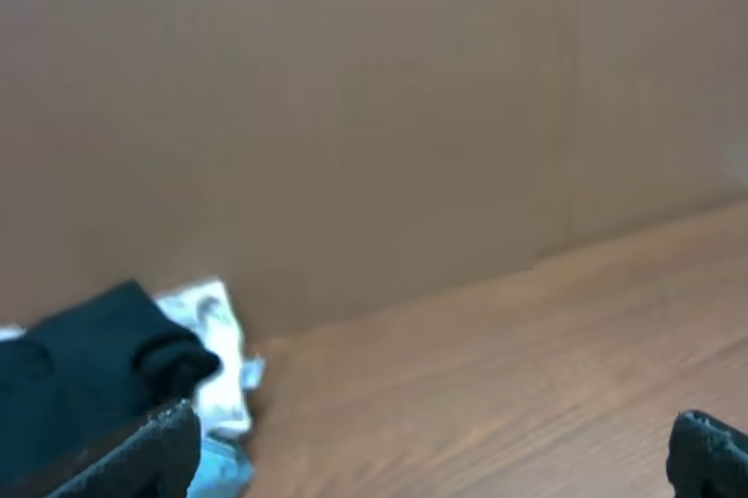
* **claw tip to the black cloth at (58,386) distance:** 372 millimeters
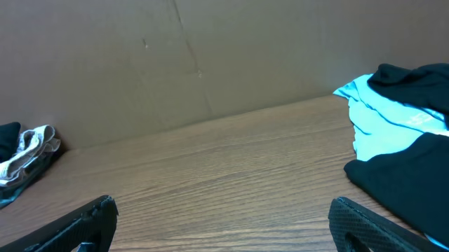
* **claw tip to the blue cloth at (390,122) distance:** 433 millimeters
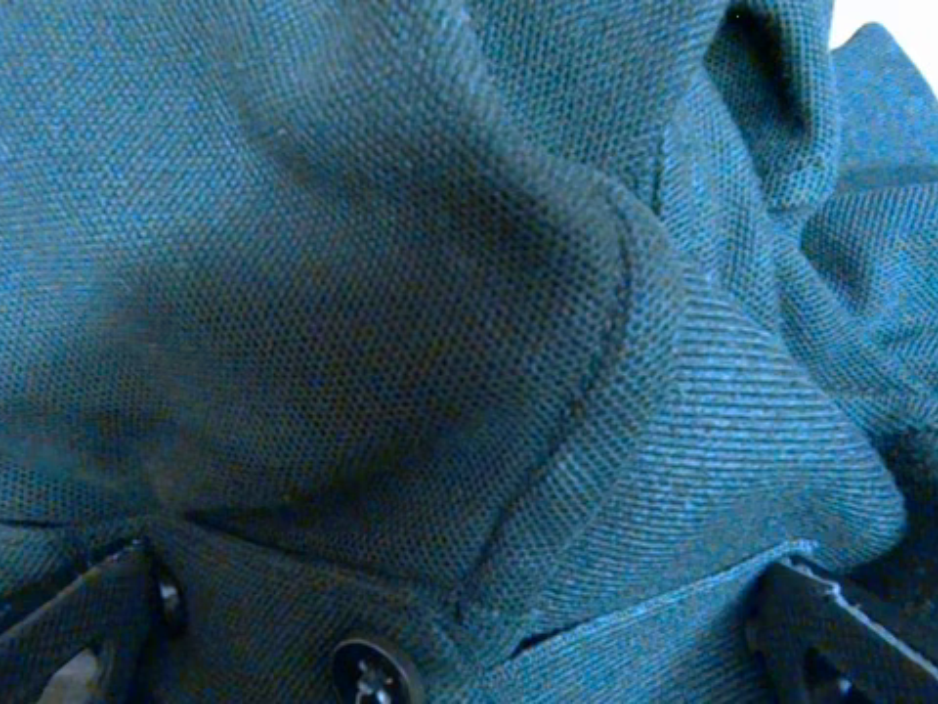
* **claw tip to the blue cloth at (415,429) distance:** 37 millimeters
